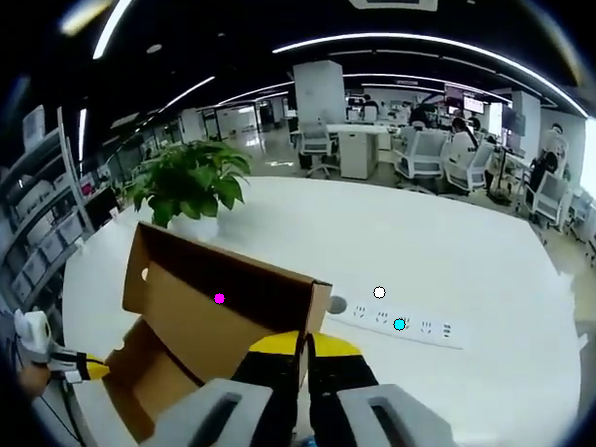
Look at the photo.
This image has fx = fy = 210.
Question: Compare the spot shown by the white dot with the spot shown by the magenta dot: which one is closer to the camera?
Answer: The nearer one is the spot shown by the magenta dot.

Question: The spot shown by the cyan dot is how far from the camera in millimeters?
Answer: That's 287 millimetres.

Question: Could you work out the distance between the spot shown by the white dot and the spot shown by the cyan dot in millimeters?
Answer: Just about 80 millimetres.

